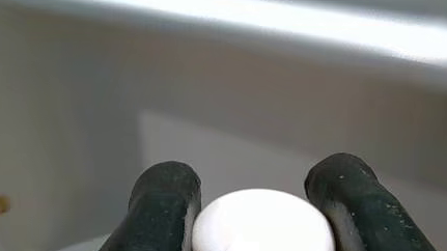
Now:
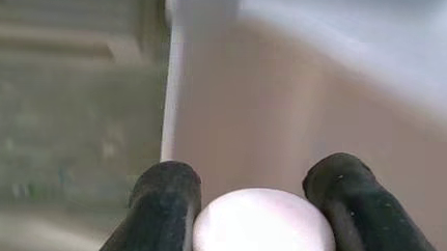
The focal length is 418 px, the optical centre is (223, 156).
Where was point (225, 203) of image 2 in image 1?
on the gripper
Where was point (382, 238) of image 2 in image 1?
on the gripper
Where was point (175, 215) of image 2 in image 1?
on the gripper
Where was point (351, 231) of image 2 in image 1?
on the gripper
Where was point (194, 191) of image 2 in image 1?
on the gripper
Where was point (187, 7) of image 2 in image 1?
out of view
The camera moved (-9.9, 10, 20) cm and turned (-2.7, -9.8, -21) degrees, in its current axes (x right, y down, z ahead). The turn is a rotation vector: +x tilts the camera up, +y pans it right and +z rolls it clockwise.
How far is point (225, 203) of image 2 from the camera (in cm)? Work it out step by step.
In image 1: it moves with the camera, so can't triangulate
Estimated depth ≈ 8.3 cm
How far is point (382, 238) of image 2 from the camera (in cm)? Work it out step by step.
In image 1: it moves with the camera, so can't triangulate
Estimated depth ≈ 6.6 cm
